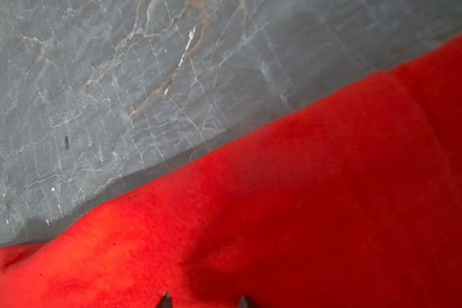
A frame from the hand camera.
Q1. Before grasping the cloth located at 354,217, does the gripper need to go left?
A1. No.

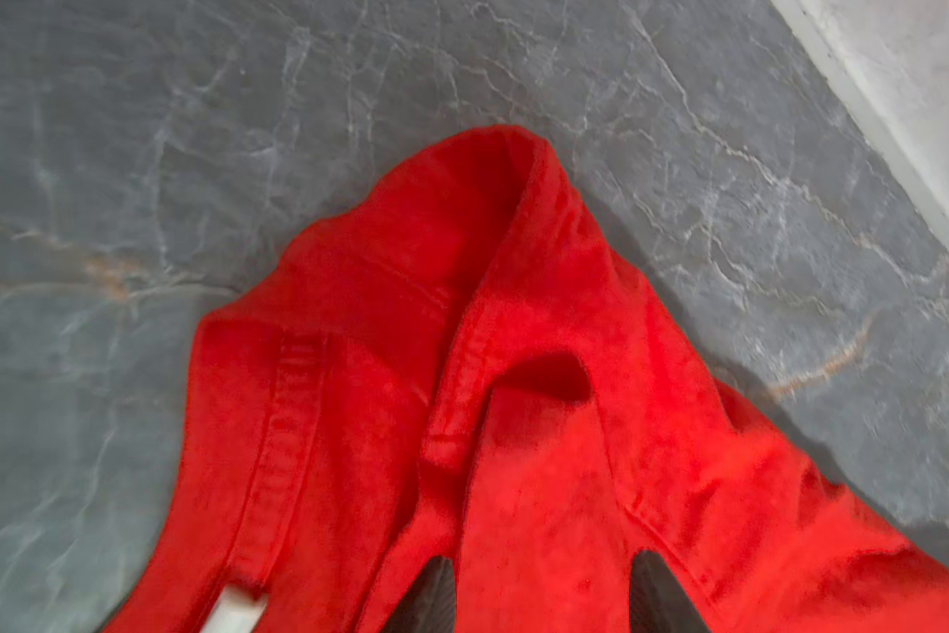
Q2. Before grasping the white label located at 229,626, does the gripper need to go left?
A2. Yes.

